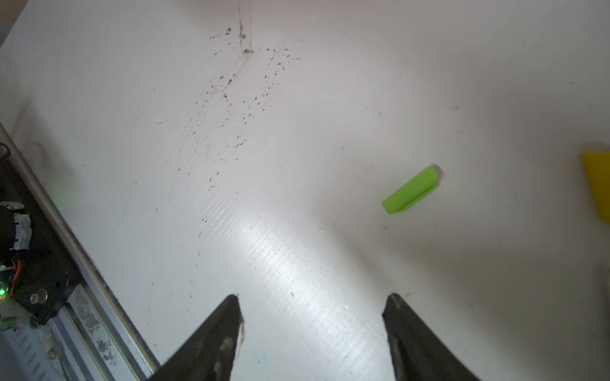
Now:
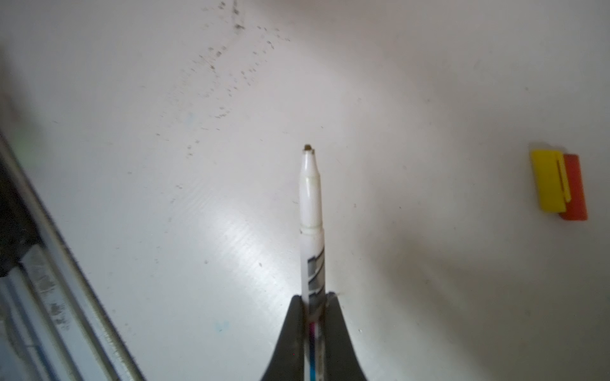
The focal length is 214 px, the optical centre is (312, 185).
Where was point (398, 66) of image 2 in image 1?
[419, 73]
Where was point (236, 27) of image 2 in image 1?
[245, 51]
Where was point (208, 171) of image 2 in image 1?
[231, 202]
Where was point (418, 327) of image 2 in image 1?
[466, 353]
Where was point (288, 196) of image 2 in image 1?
[313, 222]
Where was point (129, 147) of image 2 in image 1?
[153, 184]
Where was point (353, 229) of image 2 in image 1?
[386, 253]
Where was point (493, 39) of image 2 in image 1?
[525, 32]
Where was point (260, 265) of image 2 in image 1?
[292, 295]
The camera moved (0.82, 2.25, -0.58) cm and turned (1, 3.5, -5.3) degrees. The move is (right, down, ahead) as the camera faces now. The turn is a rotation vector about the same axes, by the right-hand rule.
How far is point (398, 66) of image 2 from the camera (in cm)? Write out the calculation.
Match in image 1: (419, 73)
Lens distortion: small, but non-square pixels can throw off triangulation
Depth by eye ≈ 17.9 cm
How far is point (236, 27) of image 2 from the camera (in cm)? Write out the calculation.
Match in image 1: (245, 51)
Lens distortion: small, but non-square pixels can throw off triangulation
Depth by eye ≈ 20.9 cm
